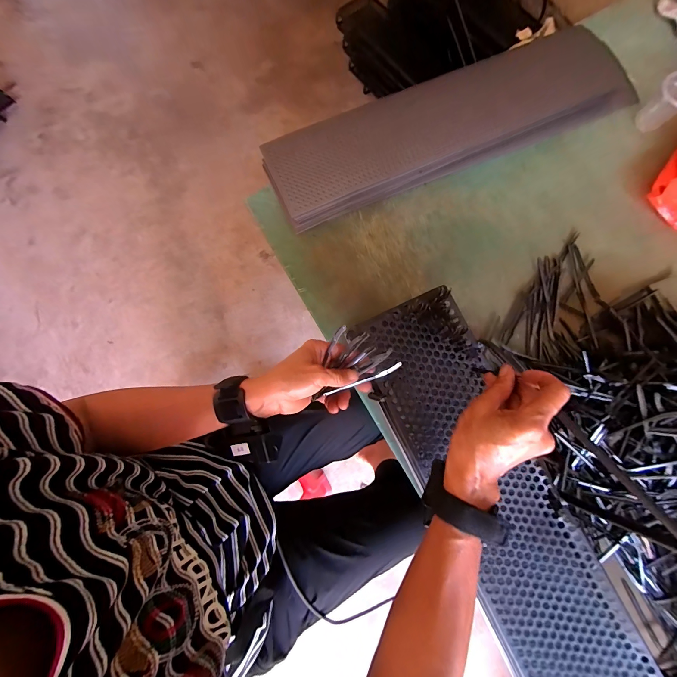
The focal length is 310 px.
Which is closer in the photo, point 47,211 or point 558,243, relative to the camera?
point 558,243

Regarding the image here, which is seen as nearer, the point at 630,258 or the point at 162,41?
the point at 630,258

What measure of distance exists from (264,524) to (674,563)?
1.775 feet

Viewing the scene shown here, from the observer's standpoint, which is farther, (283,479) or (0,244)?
(0,244)

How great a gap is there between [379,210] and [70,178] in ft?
4.039

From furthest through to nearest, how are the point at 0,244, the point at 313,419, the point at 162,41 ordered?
the point at 162,41
the point at 0,244
the point at 313,419

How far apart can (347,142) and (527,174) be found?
0.311 m

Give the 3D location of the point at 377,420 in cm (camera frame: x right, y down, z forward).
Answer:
(5.8, 12.4, 46.7)

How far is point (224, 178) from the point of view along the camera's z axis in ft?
3.671

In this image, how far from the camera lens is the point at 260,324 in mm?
1054

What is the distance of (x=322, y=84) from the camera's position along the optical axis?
45.82 inches

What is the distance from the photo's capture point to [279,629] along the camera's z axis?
43.5cm

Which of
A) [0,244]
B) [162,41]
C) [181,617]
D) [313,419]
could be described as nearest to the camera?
[181,617]

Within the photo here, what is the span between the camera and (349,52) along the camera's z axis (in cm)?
112.2

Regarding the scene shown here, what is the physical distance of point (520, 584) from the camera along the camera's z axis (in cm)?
35.5

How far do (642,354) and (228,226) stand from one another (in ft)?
3.783

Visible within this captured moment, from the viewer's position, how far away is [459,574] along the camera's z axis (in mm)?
257

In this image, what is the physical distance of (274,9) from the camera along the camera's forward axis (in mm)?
1234

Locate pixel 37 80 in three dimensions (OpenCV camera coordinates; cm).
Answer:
(-109.8, -94.1, 112.3)

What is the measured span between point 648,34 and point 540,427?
87.1 cm

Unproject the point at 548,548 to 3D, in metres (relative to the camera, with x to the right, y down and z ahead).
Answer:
(0.249, 0.249, 0.366)

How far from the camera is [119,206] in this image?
110.4cm

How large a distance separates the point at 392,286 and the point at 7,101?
1.566 m
